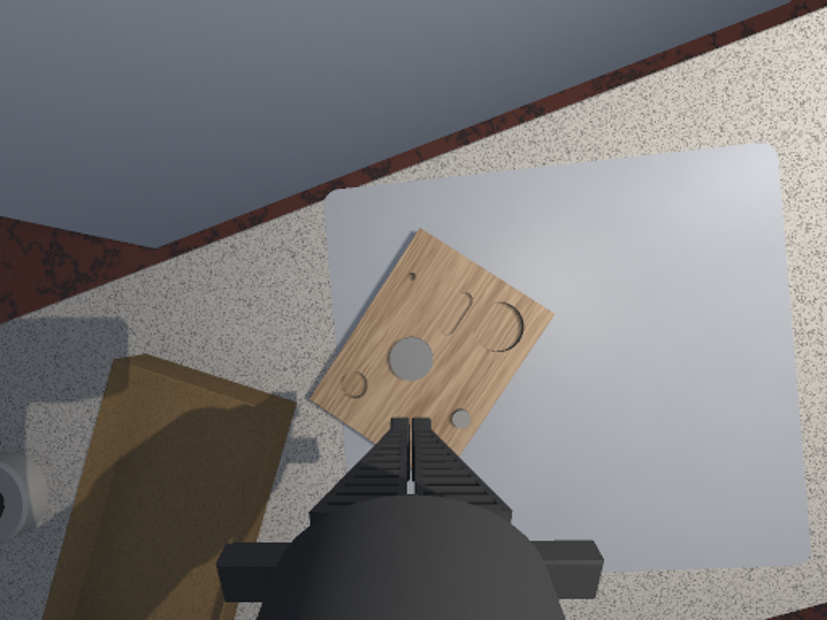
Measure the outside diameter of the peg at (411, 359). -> 1.6 inches
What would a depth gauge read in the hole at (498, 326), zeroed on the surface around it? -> 0.4 inches
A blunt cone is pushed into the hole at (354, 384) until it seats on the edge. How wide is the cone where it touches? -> 1.0 inches
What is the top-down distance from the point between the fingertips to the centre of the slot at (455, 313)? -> 2.1 inches
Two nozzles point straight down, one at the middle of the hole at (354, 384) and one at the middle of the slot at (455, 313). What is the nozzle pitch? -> 4.6 inches
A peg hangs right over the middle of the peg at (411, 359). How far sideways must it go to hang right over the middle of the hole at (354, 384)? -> 2.4 inches
